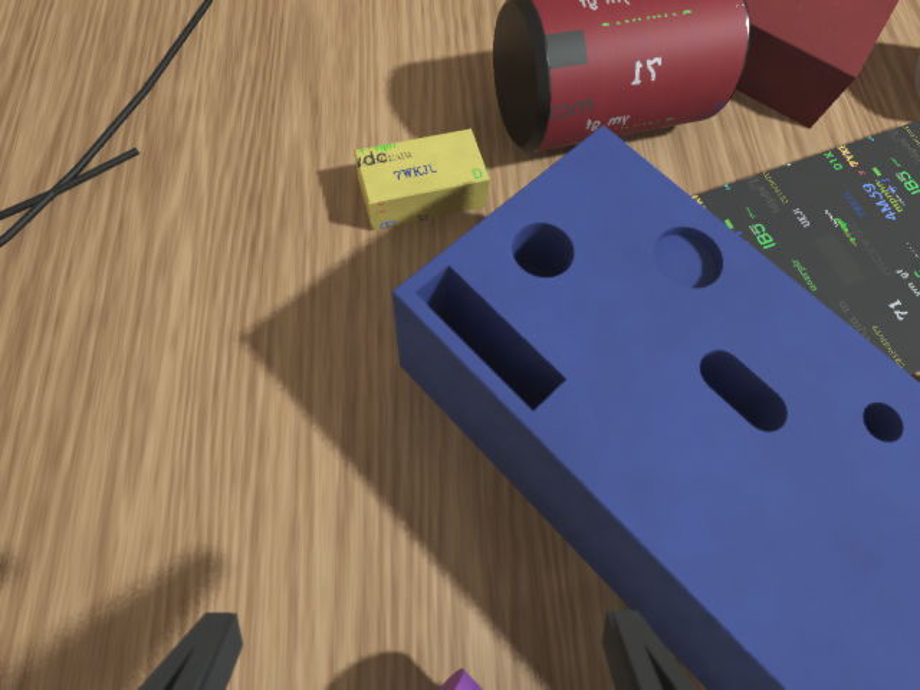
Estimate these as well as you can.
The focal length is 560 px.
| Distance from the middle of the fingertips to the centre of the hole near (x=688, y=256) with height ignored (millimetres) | 148 |
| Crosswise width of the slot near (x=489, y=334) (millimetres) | 16 |
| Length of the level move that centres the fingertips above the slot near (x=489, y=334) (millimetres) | 85 |
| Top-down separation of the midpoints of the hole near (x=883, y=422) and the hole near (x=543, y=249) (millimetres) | 126 |
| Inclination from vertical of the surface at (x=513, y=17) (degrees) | 0 |
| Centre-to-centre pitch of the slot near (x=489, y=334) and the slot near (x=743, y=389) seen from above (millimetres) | 86 |
